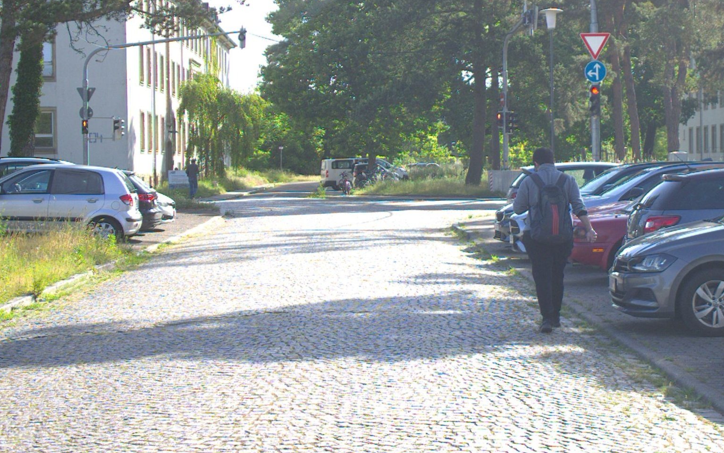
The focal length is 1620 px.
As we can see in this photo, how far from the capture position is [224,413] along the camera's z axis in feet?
32.0

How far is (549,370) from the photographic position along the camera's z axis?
475 inches

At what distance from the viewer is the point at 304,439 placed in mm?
8911

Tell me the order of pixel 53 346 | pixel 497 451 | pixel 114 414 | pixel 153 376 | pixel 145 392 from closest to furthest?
pixel 497 451, pixel 114 414, pixel 145 392, pixel 153 376, pixel 53 346

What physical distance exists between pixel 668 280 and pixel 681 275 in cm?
14

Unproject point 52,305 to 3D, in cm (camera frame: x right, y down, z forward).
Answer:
(-345, 87, 1807)

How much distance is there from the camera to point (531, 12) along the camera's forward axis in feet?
218

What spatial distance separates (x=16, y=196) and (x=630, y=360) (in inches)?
707

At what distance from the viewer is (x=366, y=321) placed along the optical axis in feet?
50.1

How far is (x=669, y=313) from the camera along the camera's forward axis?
14.3 m

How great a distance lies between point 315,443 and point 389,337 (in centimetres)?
532

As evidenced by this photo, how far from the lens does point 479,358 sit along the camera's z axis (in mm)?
12710

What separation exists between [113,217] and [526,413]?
20.1 metres

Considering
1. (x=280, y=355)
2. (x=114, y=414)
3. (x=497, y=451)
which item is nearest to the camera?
(x=497, y=451)

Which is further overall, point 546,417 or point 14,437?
point 546,417

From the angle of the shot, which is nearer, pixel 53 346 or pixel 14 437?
pixel 14 437

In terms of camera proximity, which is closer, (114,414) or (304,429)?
(304,429)

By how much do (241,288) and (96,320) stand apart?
3.50 metres

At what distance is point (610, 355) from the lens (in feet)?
44.3

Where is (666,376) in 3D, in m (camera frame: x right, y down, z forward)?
(2.30, 1.13, 12.24)

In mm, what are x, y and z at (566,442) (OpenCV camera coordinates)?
(1108, 1165, 8805)

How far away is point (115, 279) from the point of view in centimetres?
2224

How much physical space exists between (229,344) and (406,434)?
4.68 m
